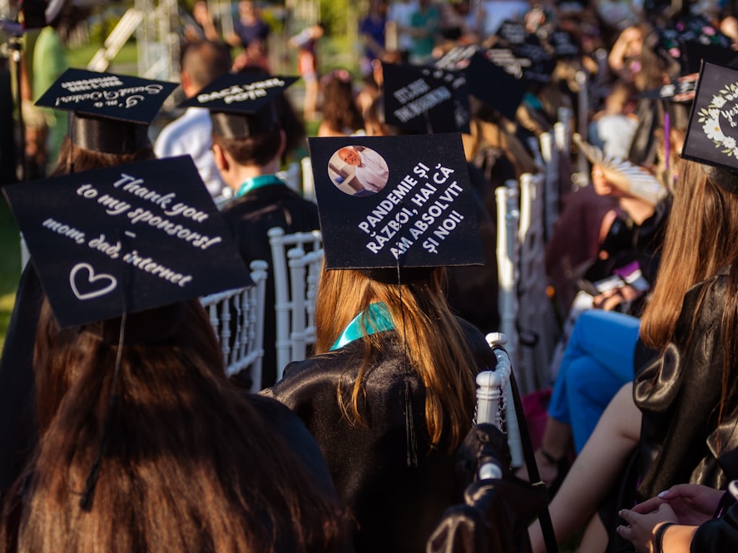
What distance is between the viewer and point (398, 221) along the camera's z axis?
2.12 metres

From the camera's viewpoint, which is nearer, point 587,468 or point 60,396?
point 60,396

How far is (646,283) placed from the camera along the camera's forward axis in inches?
174

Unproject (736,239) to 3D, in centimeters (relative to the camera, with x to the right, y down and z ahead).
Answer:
(100, -10, 262)

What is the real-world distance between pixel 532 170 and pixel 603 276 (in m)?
1.54

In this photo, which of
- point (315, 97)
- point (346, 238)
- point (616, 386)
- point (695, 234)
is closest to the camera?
point (346, 238)

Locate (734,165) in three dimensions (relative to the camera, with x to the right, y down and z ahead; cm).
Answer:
(97, -29, 255)

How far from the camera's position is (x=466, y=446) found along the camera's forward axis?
157cm

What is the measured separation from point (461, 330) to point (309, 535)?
79cm

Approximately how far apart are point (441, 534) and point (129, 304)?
23.3 inches

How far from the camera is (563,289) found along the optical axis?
19.7 feet

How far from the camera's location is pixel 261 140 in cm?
398

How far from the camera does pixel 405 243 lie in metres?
2.10

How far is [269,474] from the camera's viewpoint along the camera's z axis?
158cm

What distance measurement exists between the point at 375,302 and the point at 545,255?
13.2ft

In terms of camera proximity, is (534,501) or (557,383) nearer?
(534,501)

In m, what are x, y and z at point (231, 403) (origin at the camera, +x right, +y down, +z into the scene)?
(-0.23, 0.21, 1.60)

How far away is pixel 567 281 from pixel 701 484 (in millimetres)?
3540

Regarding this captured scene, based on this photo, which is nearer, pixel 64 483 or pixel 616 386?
pixel 64 483

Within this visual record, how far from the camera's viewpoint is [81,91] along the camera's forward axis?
335 cm

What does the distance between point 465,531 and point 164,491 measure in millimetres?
489

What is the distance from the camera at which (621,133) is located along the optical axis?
7769 millimetres

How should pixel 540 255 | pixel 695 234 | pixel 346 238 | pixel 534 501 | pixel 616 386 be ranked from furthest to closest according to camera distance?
pixel 540 255 > pixel 616 386 > pixel 695 234 > pixel 346 238 > pixel 534 501
